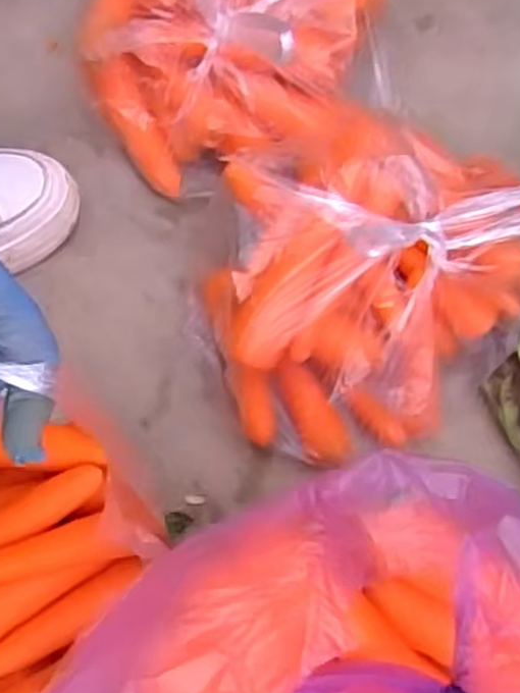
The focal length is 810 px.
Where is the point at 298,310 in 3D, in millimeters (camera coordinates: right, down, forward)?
(24, -23, 536)

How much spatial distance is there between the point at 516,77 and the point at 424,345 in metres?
0.307

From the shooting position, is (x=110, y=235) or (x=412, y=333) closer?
(x=412, y=333)

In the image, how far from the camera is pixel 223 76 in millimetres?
618

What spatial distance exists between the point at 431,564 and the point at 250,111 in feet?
1.323

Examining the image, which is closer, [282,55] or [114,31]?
[282,55]

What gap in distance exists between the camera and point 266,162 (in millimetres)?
563

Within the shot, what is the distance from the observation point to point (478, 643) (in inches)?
12.16

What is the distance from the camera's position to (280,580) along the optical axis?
29.5 centimetres

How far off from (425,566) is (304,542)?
6.1 cm

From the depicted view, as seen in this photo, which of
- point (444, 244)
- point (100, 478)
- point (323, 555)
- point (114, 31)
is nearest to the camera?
point (323, 555)

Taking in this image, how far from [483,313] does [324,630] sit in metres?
0.352

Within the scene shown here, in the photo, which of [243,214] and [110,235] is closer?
[243,214]

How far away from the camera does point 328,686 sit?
35.8 centimetres

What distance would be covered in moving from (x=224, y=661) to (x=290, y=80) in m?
0.474

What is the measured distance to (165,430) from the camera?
60.2 cm

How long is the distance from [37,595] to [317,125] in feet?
1.266

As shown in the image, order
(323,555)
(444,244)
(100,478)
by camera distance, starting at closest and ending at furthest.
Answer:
(323,555)
(100,478)
(444,244)

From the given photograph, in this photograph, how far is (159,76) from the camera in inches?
24.17

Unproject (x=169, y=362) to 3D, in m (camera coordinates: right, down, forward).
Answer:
(-0.071, 0.012, 0.627)

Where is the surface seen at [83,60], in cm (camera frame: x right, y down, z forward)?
(-13.2, -21.2, 60.2)

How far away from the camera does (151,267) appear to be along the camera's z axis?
2.122 ft

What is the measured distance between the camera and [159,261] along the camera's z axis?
0.649m
